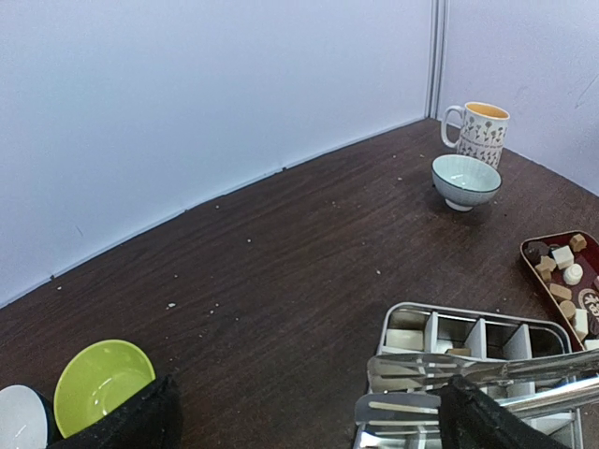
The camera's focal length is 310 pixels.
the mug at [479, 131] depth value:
18.8 inches.
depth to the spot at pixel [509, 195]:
18.8 inches.
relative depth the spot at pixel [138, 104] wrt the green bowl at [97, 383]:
5.8 inches.
